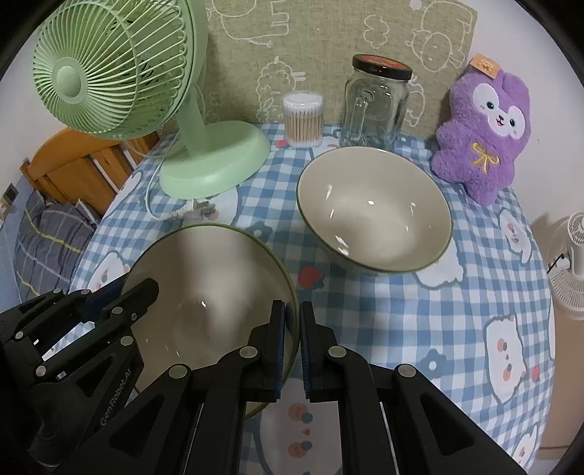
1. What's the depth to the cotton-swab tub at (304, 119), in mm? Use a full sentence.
The camera depth at the cotton-swab tub at (304, 119) is 255 mm.
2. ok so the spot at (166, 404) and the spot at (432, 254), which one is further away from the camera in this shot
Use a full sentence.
For the spot at (166, 404) versus the spot at (432, 254), the deeper object is the spot at (432, 254).
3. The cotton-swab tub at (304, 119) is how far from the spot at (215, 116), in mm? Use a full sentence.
The Euclidean distance from the spot at (215, 116) to the cotton-swab tub at (304, 119) measures 187 mm.
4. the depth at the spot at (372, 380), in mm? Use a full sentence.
Measured from the camera, the spot at (372, 380) is 61 mm away.
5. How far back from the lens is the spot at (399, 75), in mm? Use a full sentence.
The camera sees the spot at (399, 75) at a depth of 163 mm.
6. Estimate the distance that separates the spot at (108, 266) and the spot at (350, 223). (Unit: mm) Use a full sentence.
A string stretched from the spot at (108, 266) to the spot at (350, 223) would measure 291 mm.
